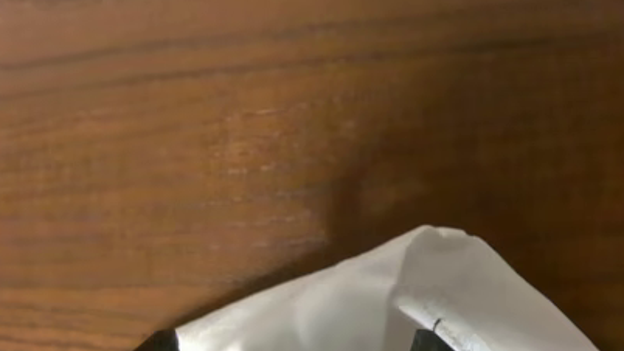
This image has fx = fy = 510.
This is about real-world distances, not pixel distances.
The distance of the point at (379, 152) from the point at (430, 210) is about 2.1 cm.
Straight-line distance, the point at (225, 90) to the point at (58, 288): 8.9 cm.
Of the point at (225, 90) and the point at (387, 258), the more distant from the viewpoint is the point at (225, 90).
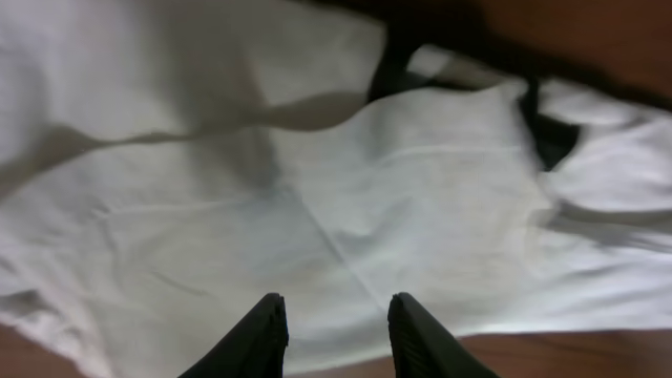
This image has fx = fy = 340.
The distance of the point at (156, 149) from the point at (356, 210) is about 8.2 cm.
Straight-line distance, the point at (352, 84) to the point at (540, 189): 10.2 cm.
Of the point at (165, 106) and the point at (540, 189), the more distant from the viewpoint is the point at (540, 189).
